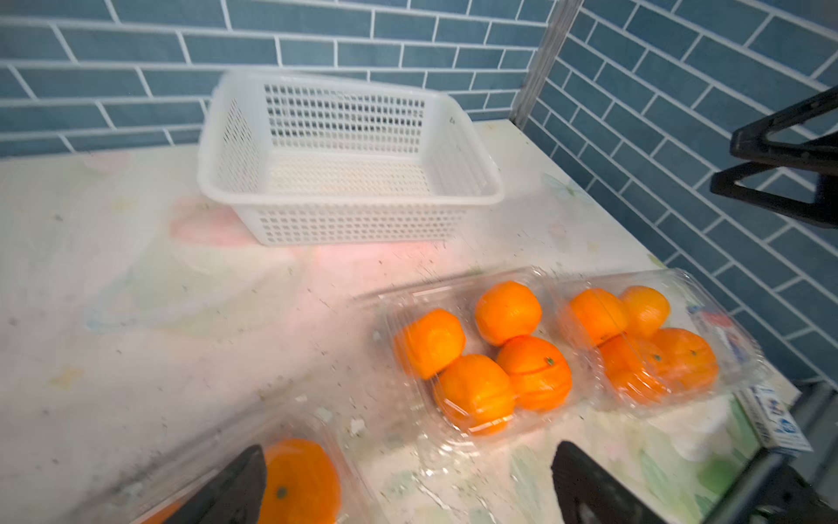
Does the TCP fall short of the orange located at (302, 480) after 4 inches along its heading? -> No.
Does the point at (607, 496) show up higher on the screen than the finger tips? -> No.
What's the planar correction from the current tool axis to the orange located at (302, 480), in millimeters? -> Left 74 millimeters / down 121 millimeters.
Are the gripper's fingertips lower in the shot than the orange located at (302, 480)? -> No.
